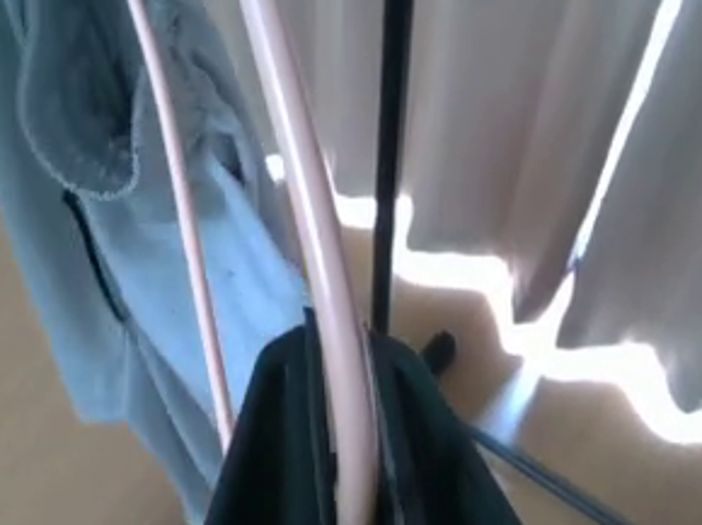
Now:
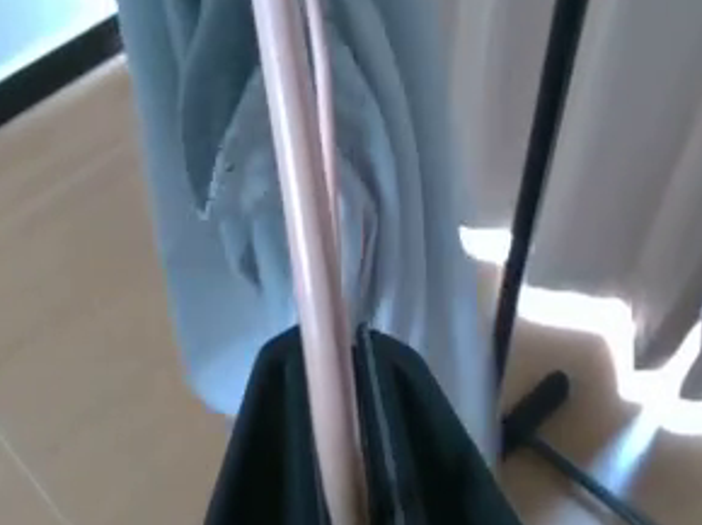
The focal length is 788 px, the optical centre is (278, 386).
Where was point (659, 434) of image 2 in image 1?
[541, 383]
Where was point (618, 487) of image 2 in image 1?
[508, 437]
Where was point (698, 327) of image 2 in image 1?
[567, 281]
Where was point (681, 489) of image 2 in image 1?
[565, 434]
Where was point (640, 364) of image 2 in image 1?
[518, 318]
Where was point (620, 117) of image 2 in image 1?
[472, 87]
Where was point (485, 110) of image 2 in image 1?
[345, 87]
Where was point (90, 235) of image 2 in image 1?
out of view
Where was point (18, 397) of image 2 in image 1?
out of view
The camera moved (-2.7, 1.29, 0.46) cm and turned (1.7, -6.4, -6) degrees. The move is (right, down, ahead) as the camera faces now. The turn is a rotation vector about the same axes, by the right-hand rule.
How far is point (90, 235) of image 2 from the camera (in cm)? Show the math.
Same point in image 1: out of view, so can't triangulate
Depth by eye ≈ 141.6 cm
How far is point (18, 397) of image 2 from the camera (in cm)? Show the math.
Same point in image 1: out of view, so can't triangulate
Depth by eye ≈ 128.5 cm
